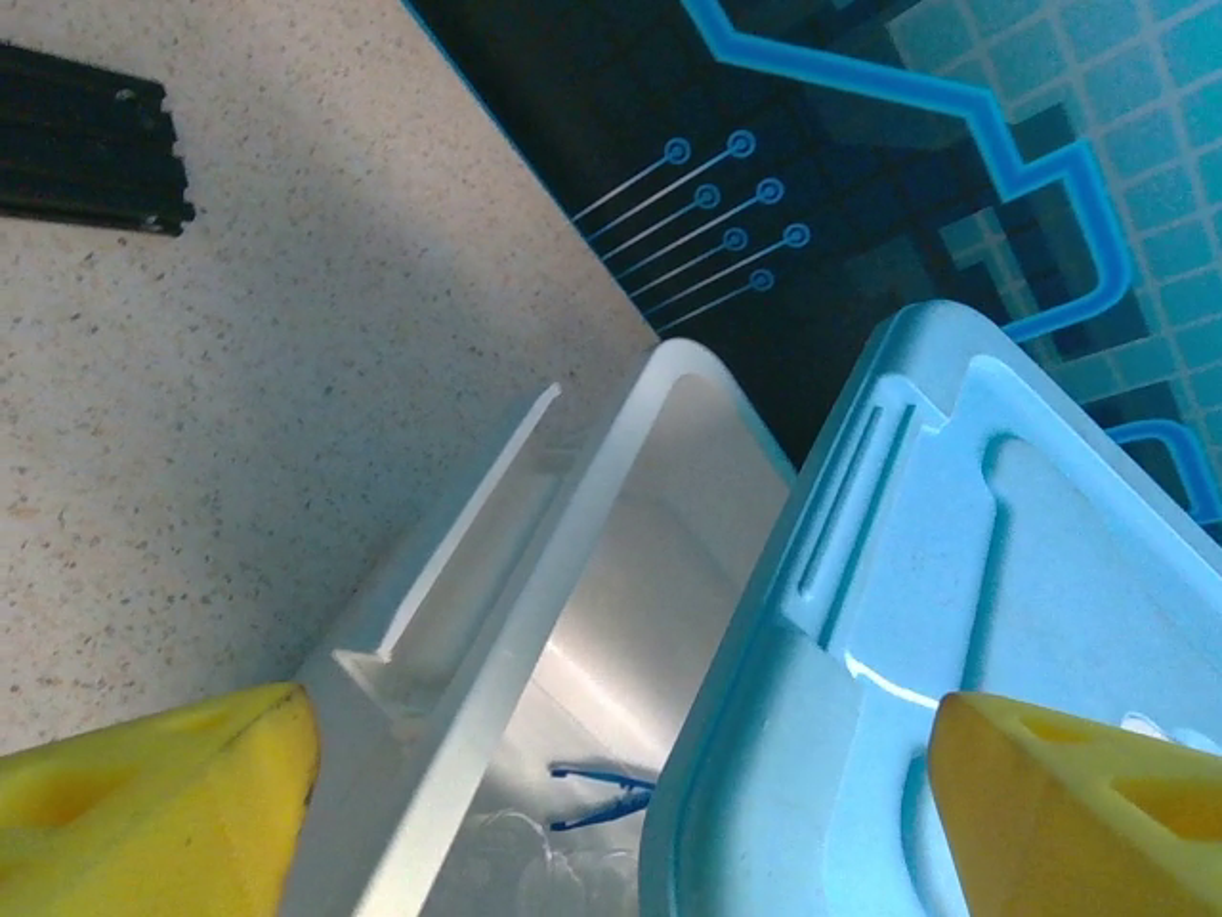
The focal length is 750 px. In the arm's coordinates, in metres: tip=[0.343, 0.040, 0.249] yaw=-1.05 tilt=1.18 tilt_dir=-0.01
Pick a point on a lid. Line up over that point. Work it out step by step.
Lid: at (969, 543)
Going straight down, the gripper lands at: (50, 776)
Gap right in the picture ≈ 0.138 m
Gap up in the picture ≈ 0.059 m
Picture right, in the arm's axes = (cos(yaw), sin(yaw)) = (cos(-1.05), sin(-1.05)) = (0.498, -0.867)
Picture up, in the arm's axes = (-sin(yaw), cos(yaw)) = (0.867, 0.498)
Move = gap right × picture right + gap up × picture up = 0.138 × (0.498, -0.867) + 0.059 × (0.867, 0.498) = (0.120, -0.090) m
Target = tip + move = (0.343, 0.040) + (0.120, -0.090) = (0.463, -0.050) m
Length of the move = √(0.120² + (-0.090)²) = 0.150 m
Lined up to begin with (within 0.02 m)? 0.150 ≥ 0.02, so no
